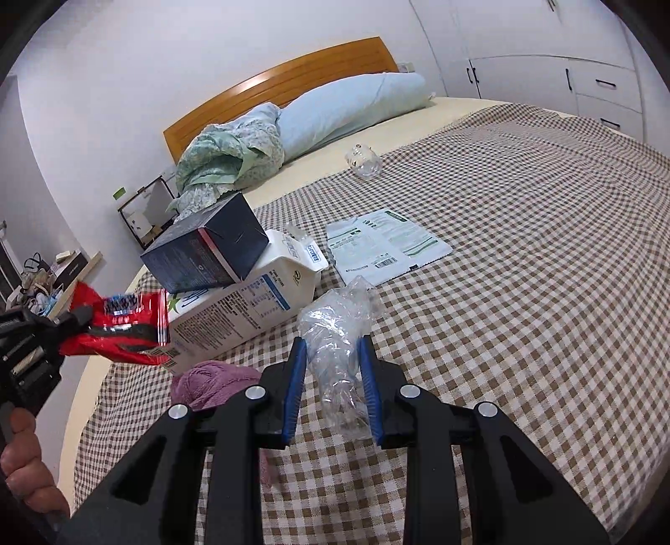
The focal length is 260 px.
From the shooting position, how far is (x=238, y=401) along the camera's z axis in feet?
0.23

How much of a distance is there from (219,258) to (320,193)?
1.297 ft

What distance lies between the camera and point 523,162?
345mm

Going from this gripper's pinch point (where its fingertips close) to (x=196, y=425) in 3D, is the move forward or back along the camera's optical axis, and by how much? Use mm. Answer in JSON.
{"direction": "back", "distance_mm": 67}

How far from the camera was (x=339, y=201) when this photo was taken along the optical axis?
479 mm

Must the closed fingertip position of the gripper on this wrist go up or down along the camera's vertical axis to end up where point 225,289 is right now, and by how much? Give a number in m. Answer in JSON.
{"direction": "up", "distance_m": 0.027}

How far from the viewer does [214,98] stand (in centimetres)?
130.0

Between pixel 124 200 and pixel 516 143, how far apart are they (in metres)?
2.03

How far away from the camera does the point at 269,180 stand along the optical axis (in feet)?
2.94

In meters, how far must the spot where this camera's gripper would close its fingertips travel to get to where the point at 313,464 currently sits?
0.09

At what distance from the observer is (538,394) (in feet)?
0.38

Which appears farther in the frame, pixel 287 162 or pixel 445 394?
pixel 287 162

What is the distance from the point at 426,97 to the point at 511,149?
0.88m

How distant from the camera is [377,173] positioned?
0.52m

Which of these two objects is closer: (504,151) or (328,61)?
(504,151)

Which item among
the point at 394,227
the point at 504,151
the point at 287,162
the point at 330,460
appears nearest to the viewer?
the point at 330,460

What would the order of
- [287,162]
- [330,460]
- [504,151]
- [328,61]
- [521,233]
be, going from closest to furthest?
1. [330,460]
2. [521,233]
3. [504,151]
4. [287,162]
5. [328,61]

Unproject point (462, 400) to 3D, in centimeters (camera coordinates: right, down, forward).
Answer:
(8.4, 7.9, 13.8)

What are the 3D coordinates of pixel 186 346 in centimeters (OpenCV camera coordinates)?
(-15.8, 7.4, 23.8)

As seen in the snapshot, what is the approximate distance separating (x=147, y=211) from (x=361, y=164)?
1649mm

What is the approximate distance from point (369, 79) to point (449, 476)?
4.601ft

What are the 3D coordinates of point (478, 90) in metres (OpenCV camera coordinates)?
(1.038, -1.343, 1.257)

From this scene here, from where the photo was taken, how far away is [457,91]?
1.46 meters

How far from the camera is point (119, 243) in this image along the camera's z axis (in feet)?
4.29

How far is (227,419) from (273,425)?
0.01 m

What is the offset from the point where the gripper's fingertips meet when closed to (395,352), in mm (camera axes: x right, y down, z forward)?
(46, 19, 56)

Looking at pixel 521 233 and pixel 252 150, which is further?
pixel 252 150
